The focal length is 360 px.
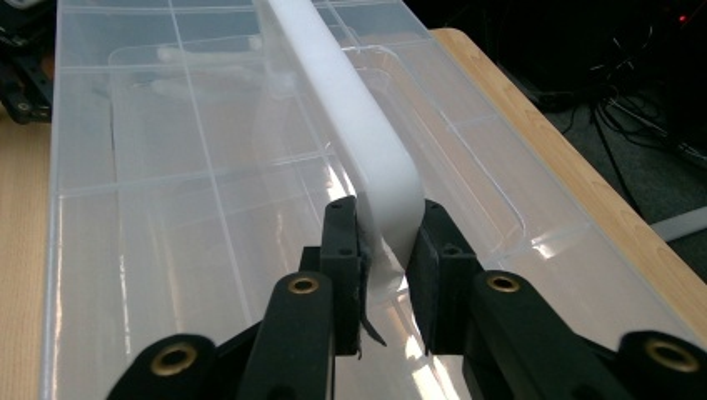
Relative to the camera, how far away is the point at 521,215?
322mm

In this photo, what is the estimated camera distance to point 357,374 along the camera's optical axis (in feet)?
0.797

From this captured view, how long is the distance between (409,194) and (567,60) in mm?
1649

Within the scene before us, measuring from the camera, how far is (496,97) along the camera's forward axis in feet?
1.551

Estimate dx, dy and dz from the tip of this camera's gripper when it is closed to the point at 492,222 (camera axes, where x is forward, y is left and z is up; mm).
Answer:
(198, -111, -13)

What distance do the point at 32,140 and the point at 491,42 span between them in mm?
1467

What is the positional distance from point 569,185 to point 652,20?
1483mm

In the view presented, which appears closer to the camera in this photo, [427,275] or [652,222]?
[427,275]

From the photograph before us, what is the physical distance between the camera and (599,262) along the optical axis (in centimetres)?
32.8

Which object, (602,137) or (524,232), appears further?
(602,137)

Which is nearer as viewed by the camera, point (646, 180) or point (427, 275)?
point (427, 275)

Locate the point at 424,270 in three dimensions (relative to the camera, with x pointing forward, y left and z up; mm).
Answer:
(85, -17, -17)

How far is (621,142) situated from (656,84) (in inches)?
16.70

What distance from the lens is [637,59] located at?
1.505m

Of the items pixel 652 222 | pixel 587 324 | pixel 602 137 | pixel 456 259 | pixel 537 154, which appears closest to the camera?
pixel 456 259

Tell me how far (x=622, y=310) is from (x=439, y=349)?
0.314 meters

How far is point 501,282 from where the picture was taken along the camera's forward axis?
7.3 cm

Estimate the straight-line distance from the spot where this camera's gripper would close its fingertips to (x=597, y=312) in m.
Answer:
0.285

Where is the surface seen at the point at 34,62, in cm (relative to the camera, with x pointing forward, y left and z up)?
(26.9, 23.8, 10.3)

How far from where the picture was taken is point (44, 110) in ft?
0.889

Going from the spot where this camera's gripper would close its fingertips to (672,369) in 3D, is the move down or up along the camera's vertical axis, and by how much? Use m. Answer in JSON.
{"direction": "down", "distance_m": 0.017}

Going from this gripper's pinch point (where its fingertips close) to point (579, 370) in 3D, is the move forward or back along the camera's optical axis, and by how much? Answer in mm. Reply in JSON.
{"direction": "back", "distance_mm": 63}

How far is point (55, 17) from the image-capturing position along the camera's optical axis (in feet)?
0.932

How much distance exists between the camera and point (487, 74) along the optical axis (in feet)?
1.640

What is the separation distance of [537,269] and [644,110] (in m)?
1.763

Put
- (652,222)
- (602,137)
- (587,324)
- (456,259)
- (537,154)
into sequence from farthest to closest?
(602,137) → (652,222) → (537,154) → (587,324) → (456,259)

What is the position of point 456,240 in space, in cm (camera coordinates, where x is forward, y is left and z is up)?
(8.2, -2.3, -0.9)
